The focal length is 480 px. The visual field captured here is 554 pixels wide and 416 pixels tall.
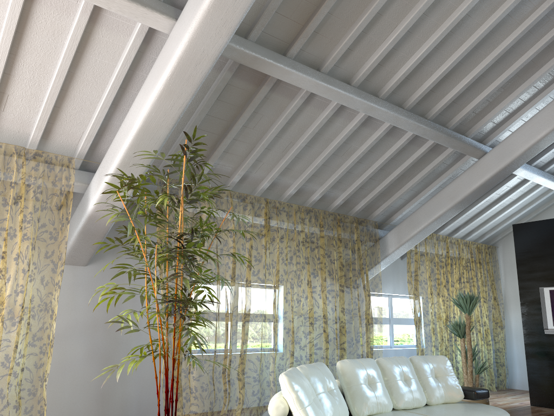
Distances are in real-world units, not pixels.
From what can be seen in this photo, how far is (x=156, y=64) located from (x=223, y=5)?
2.67 ft

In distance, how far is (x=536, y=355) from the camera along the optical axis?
6.80 metres

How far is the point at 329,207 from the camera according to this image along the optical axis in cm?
672

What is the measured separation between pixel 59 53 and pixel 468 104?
4430 millimetres

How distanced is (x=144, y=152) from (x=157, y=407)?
3.10m

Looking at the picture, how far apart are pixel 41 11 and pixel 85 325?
10.5 feet

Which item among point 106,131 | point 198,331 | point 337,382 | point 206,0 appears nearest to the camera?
point 206,0

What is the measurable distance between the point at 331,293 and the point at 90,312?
22.5 feet

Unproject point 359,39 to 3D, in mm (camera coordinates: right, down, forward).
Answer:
(774, -1576, 4502)

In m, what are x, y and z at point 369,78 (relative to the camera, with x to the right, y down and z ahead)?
(0.95, -1.33, 4.93)

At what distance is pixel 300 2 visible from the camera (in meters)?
4.02

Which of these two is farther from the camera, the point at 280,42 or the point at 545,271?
the point at 545,271

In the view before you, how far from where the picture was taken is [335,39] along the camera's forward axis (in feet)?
14.5

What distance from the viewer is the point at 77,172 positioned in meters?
4.77

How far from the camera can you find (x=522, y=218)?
28.9 ft

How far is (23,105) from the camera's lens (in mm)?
4121

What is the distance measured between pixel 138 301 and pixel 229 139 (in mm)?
2199

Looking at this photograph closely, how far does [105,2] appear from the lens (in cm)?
333

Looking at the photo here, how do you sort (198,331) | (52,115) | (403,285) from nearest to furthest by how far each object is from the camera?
(52,115) < (403,285) < (198,331)

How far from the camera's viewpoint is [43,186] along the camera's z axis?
1026 centimetres

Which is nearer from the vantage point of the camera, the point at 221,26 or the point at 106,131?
the point at 221,26

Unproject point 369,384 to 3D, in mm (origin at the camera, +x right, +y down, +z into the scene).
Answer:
(734, 1398, 3798)

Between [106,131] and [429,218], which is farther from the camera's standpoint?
[429,218]
